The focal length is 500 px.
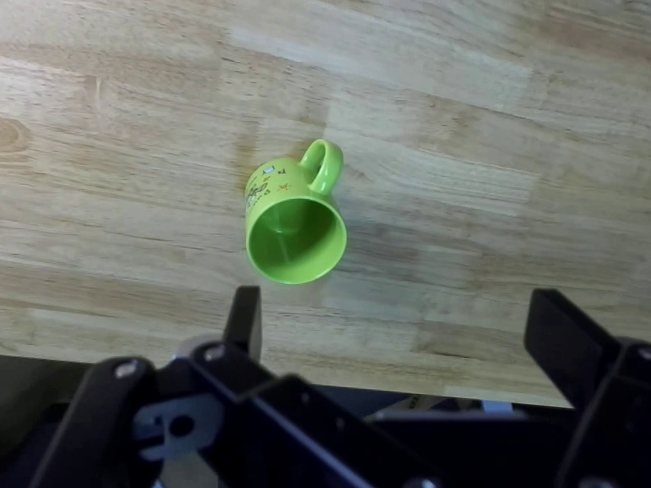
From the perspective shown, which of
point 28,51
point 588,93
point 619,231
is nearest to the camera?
point 28,51

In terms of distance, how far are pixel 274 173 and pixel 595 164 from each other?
0.345 metres

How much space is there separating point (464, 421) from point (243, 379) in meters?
0.045

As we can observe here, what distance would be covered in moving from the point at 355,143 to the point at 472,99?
0.118 meters

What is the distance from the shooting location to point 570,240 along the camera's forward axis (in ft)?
1.928

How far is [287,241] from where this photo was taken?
1.642ft

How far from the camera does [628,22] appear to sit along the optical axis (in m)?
0.472

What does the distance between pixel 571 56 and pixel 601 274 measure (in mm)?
277

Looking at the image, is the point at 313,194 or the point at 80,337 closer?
the point at 313,194

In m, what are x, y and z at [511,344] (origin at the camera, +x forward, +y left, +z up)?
(0.661, -0.242, -0.132)

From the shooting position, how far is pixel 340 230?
1.412 feet

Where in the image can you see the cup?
(296, 237)

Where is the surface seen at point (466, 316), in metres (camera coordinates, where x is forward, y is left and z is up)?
(0.622, -0.173, -0.089)

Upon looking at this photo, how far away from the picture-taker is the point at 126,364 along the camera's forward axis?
0.105 m

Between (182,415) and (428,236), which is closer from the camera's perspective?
(182,415)

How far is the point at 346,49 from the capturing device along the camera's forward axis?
1.448ft

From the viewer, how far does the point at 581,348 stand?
0.436 ft

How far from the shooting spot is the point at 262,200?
41.3 cm
